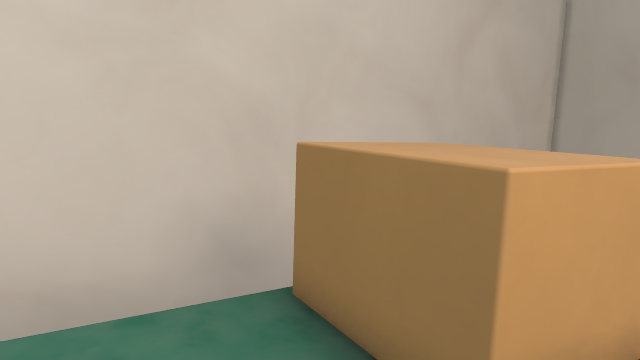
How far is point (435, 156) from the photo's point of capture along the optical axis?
11.36 inches

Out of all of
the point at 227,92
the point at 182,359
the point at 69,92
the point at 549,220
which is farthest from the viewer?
the point at 227,92

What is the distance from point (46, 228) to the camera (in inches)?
39.62

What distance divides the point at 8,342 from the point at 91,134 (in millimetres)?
792

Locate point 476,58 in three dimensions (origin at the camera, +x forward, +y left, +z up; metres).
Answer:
(1.679, -0.614, 0.477)

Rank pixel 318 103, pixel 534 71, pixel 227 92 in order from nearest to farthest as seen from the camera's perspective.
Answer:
pixel 227 92 → pixel 318 103 → pixel 534 71

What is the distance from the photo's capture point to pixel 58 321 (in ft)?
3.43

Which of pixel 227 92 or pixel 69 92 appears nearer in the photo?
pixel 69 92

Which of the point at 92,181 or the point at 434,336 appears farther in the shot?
the point at 92,181

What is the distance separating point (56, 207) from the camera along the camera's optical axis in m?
1.01

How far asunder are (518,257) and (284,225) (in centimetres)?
112.5

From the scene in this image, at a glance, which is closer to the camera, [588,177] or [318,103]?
[588,177]

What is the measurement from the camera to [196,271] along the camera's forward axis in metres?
1.21

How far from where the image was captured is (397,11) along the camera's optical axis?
1.45 m

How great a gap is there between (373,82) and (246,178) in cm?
54.4

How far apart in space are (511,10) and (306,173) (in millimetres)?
1700

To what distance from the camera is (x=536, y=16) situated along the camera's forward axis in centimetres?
183.4

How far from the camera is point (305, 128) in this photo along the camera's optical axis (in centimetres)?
132.7

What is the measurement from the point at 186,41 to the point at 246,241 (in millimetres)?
582

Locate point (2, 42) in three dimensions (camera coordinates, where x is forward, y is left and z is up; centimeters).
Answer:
(91.8, 68.2, 29.5)

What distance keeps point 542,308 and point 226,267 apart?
3.583 feet

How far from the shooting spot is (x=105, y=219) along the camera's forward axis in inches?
42.09

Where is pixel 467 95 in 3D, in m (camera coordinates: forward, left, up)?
(1.680, -0.580, 0.332)
